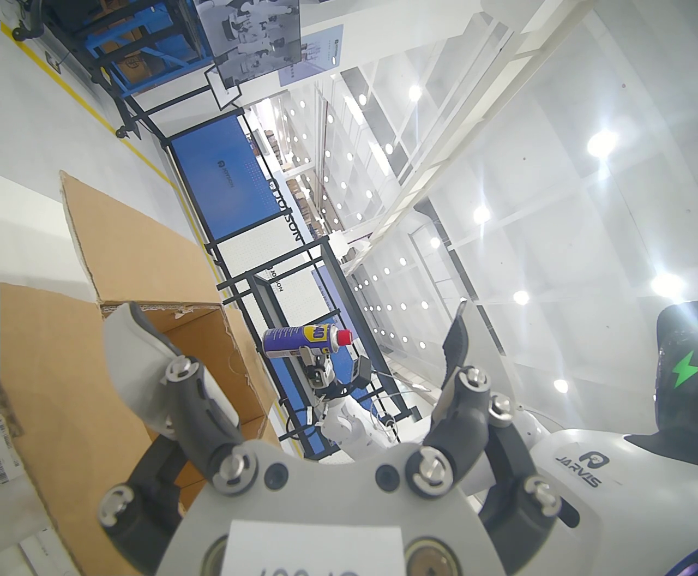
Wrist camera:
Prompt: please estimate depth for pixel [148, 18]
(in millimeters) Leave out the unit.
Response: 1803

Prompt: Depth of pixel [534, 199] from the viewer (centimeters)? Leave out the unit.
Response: 393.6

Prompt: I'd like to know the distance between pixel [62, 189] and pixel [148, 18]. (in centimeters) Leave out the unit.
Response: 288.2

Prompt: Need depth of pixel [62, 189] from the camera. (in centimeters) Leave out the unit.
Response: 20.1

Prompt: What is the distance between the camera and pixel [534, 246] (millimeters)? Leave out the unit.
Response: 4211

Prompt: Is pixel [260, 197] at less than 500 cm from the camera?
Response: Yes

